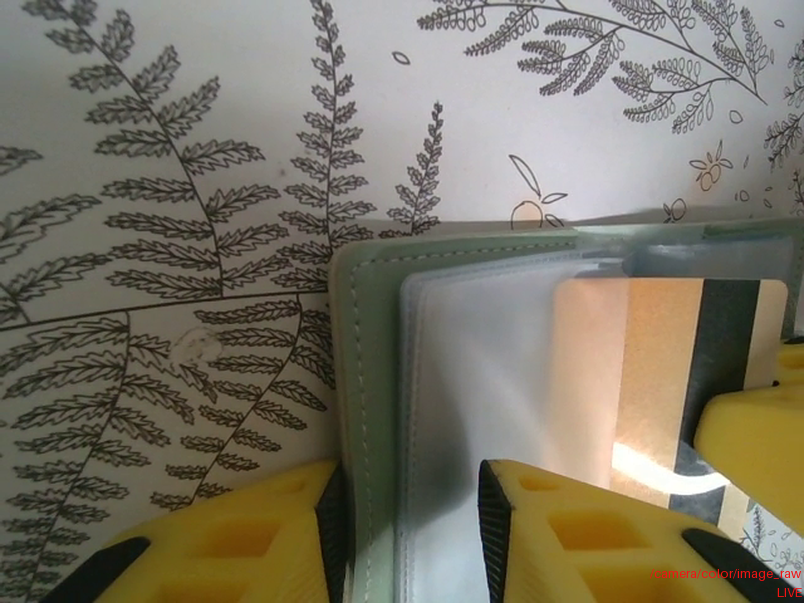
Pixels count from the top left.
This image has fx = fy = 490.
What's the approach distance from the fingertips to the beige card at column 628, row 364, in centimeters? ~2.8 cm
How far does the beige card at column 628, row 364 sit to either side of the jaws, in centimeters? right 5.1 cm
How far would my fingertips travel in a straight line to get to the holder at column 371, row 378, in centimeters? ~2.3 cm
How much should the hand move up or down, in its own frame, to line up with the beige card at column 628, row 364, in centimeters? up 0.8 cm
